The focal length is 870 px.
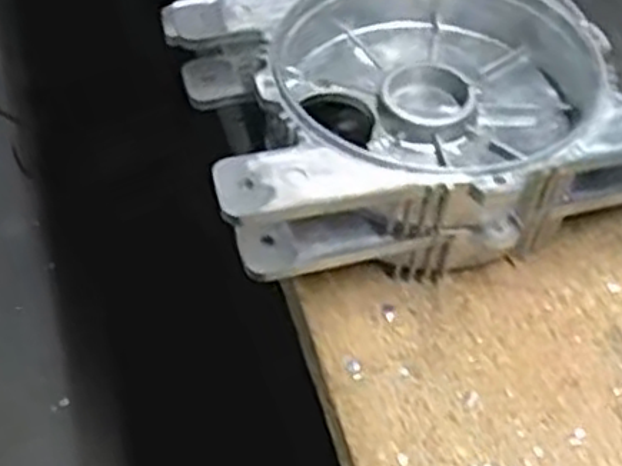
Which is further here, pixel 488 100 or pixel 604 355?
pixel 488 100

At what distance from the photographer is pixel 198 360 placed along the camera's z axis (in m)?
1.287

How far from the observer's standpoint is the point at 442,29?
581mm

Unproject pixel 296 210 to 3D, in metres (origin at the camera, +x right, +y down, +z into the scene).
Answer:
(-0.007, -0.011, 0.426)

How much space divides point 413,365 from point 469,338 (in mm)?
38

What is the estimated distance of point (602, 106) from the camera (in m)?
0.476

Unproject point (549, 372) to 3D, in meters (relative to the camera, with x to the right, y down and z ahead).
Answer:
(0.128, 0.075, 0.478)

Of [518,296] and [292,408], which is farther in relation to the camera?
[292,408]

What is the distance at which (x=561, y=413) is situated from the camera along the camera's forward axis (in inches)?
18.15

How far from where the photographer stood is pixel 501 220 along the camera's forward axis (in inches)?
18.91

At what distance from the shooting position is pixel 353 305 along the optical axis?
1.649 feet

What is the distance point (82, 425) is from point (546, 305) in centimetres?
91.9

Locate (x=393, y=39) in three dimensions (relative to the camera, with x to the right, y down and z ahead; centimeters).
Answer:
(5.3, -12.7, 57.8)

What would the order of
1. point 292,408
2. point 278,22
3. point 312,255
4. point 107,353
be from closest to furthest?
point 312,255 → point 278,22 → point 292,408 → point 107,353

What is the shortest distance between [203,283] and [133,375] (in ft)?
0.599

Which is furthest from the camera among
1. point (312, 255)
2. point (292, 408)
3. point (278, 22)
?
point (292, 408)

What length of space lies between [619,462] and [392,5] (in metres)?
0.311

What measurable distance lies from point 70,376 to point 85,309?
13.3 cm

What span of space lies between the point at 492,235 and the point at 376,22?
0.179 m

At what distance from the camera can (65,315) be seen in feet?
4.586

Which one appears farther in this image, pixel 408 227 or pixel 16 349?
pixel 16 349

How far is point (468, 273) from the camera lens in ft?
1.696

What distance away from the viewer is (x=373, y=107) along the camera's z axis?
0.524m
